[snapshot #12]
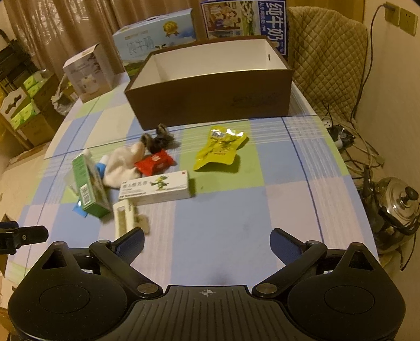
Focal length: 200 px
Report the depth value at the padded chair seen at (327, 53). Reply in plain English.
24.1 inches or so.

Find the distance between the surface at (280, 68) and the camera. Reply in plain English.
About 15.8 inches from the camera.

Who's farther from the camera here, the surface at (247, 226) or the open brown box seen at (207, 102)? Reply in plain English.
The farther one is the open brown box seen at (207, 102).

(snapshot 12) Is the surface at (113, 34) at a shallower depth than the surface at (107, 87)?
no

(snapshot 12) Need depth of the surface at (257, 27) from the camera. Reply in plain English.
21.1 inches, roughly.

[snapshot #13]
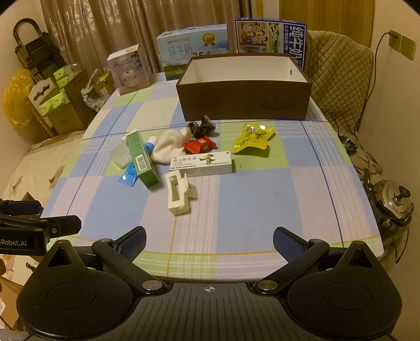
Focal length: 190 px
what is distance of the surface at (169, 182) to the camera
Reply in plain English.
About 14.2 inches from the camera.

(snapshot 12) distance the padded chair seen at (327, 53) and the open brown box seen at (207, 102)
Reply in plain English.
My estimate is 24.5 inches.

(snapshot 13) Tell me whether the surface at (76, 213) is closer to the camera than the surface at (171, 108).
yes

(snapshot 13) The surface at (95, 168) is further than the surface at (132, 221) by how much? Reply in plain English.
I'd say 4.4 inches.

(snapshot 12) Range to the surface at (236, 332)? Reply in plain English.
1.5 inches, roughly.

